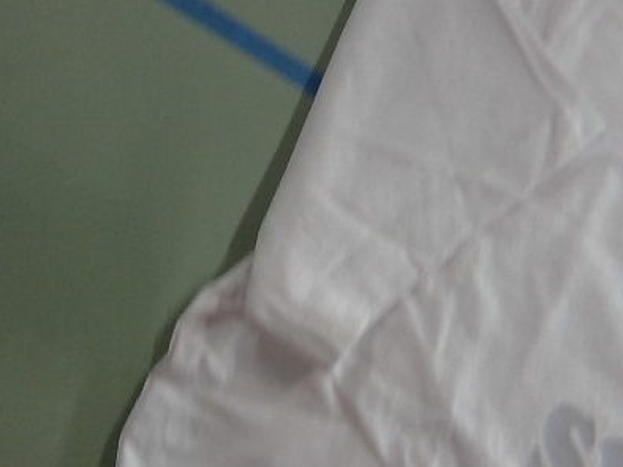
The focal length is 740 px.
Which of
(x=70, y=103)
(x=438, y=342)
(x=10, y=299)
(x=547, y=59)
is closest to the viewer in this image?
(x=10, y=299)

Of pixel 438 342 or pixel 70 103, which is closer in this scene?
pixel 70 103

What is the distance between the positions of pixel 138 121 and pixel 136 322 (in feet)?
0.254

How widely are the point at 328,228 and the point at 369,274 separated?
0.025 metres

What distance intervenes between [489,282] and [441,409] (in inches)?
2.25

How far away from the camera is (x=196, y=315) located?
0.883 ft

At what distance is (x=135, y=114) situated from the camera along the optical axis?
0.921 ft

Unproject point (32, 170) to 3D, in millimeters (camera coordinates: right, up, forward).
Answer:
(-102, 23, 264)

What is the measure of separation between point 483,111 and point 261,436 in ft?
0.556

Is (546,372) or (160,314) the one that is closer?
(160,314)

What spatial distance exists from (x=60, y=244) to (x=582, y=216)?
222 millimetres

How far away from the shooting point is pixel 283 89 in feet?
0.992

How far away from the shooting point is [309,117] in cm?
30.3

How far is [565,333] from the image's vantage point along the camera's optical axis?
0.317 m

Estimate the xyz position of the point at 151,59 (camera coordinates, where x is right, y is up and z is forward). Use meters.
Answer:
(-0.063, 0.068, 0.288)

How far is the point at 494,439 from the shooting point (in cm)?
29.5

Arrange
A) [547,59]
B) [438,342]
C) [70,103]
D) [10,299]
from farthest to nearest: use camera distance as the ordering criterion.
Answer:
[547,59]
[438,342]
[70,103]
[10,299]

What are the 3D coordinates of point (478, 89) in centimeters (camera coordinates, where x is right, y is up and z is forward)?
(7.3, 6.3, 33.1)

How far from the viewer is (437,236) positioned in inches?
12.14

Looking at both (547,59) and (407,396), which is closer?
(407,396)

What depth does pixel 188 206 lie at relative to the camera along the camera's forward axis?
27.9 centimetres

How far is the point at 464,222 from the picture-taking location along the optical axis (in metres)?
0.314

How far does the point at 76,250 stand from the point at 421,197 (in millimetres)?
141
